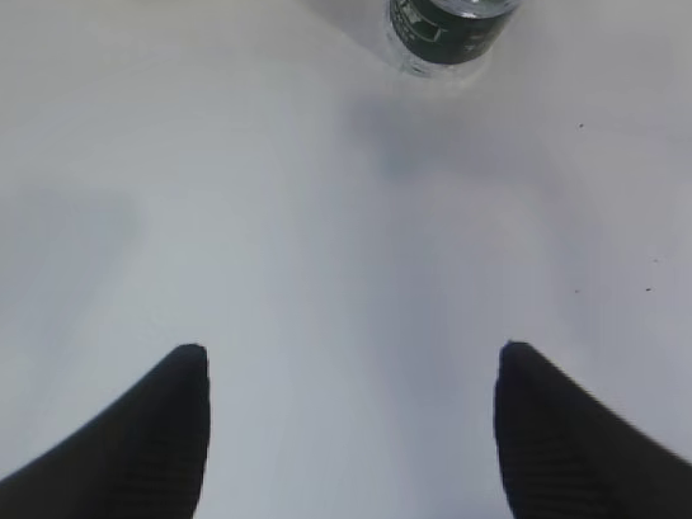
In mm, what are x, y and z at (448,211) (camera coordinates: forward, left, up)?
(349, -58, 27)

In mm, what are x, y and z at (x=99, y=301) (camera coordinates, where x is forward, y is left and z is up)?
(328, 128, -22)

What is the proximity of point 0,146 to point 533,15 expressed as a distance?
0.306 meters

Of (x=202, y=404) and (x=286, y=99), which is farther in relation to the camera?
(x=286, y=99)

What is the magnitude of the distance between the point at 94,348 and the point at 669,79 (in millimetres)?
358

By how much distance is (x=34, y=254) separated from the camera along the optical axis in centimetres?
32.6

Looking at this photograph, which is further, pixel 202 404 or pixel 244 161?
pixel 244 161

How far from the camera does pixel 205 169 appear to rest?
338 millimetres

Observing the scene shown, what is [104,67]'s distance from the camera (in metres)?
0.336

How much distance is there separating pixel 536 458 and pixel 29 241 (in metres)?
0.301

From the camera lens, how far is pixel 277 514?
32.9cm

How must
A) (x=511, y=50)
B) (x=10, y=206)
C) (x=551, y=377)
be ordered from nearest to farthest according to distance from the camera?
(x=551, y=377)
(x=10, y=206)
(x=511, y=50)

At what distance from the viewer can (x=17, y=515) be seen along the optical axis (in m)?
0.068

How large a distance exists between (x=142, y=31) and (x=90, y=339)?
16.9 cm

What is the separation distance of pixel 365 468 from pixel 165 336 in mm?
125

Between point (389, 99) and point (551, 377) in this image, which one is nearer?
point (551, 377)

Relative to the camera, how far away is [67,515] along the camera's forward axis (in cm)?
6.8

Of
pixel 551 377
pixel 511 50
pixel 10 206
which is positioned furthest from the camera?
pixel 511 50

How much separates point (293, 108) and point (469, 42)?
10.2 centimetres

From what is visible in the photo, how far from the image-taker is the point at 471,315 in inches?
13.63

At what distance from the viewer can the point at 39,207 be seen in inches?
12.91

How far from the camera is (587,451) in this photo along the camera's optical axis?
0.083 m

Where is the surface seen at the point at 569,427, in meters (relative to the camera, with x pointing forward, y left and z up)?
(0.088, -0.031, -0.023)
